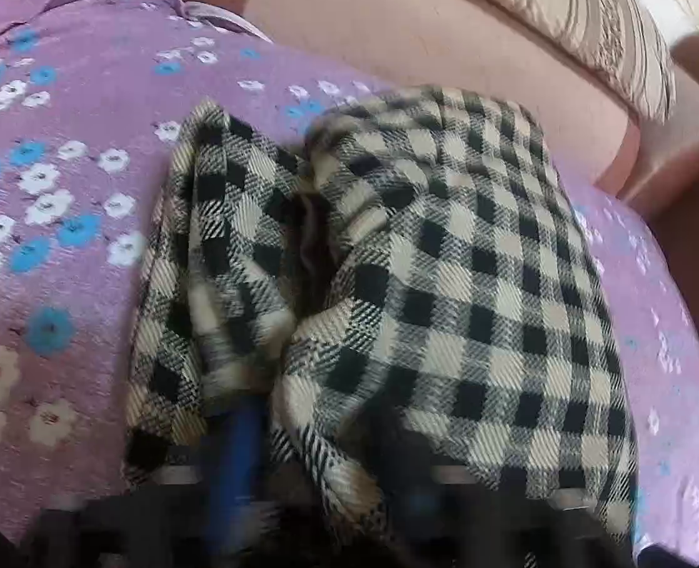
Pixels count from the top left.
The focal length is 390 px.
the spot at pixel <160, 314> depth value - 125 millimeters
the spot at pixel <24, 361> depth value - 111 millimeters
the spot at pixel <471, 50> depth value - 426 millimeters
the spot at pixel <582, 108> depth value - 484 millimeters
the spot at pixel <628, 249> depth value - 456 millimeters
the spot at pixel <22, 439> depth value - 95 millimeters
